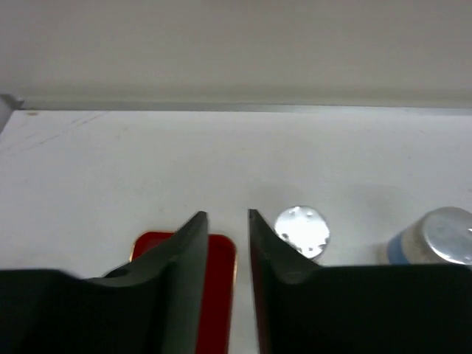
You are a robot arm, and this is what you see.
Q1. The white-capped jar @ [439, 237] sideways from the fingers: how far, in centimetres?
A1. Probably 20.0 centimetres right.

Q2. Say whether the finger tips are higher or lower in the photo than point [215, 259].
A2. The finger tips are higher in the photo.

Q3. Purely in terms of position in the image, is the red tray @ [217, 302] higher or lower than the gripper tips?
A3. The red tray @ [217, 302] is lower in the image.

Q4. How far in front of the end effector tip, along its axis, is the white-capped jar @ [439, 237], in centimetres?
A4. About 5.2 centimetres along the axis.

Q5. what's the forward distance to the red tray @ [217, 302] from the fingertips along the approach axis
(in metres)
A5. About 0.052 metres.

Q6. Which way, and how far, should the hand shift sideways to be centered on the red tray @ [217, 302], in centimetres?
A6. Looks like 2.4 centimetres left.

